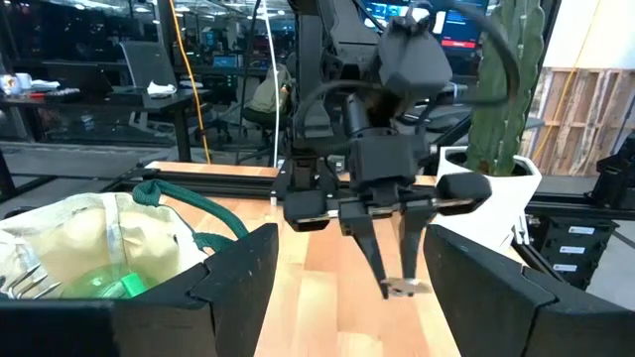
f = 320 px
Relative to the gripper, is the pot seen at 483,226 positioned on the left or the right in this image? right
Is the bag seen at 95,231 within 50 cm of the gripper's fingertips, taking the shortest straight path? Yes.
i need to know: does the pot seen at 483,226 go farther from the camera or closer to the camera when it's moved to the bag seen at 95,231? closer
